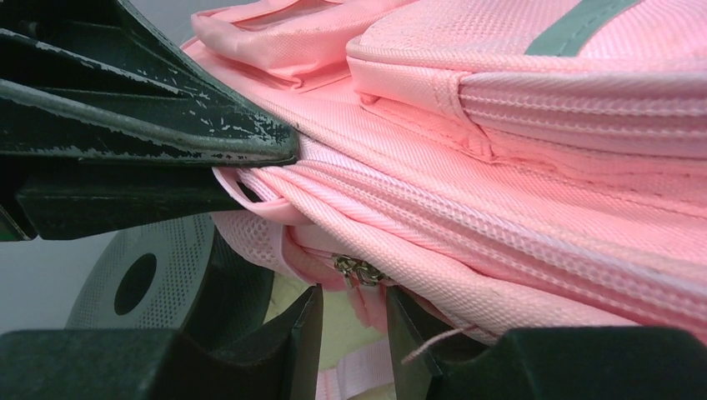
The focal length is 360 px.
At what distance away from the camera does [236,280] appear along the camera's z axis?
337 mm

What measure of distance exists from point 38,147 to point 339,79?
0.290ft

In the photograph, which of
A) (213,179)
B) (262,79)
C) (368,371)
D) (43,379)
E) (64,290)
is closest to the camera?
(43,379)

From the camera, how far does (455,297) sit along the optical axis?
77 millimetres

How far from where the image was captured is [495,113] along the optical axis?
7.4 cm

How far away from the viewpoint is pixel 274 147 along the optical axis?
0.345 ft

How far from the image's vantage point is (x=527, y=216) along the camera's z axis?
71mm

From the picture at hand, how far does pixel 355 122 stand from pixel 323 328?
196 millimetres

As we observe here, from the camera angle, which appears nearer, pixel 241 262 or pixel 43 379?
pixel 43 379

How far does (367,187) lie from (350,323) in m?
0.183

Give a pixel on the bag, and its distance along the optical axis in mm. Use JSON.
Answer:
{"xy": [517, 167], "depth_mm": 80}

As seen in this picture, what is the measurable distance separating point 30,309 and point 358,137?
463mm

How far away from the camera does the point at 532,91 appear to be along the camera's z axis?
0.068 metres

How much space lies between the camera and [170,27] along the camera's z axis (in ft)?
1.284

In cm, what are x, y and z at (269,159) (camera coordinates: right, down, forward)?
(-2.6, -1.3, 10.6)

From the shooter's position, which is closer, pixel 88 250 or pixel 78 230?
pixel 78 230

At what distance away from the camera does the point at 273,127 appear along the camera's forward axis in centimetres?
11.0

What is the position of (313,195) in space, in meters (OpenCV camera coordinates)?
(-0.013, -0.002, 0.099)
